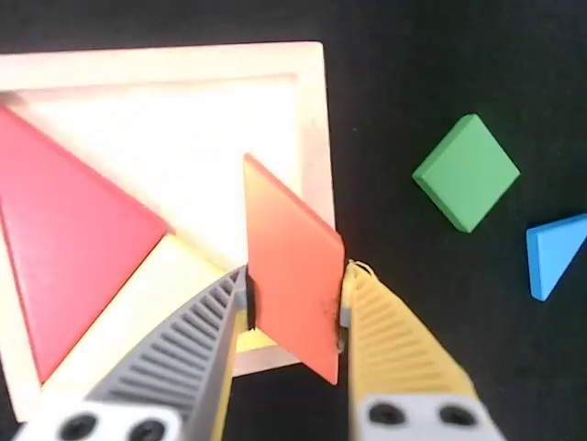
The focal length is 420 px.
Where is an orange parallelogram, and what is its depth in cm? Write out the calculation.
Position in the image: (290, 241)
Opposite edges: (248, 271), (344, 266)
Size in the image = sqrt((344 - 248)^2 + (271 - 266)^2) = 96 px
Real size ≈ 3.0 cm
Distance from the camera = focal length * real size / size in the image = 420 * 3.0 / 96 = 13.1 cm
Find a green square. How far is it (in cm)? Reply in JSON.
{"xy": [467, 172], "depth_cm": 17.3}
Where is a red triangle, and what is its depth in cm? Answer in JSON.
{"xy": [65, 230], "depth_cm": 14.2}
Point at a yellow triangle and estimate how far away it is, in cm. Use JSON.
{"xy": [175, 279], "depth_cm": 15.4}
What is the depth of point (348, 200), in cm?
17.2
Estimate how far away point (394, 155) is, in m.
0.174
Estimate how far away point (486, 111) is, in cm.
18.2
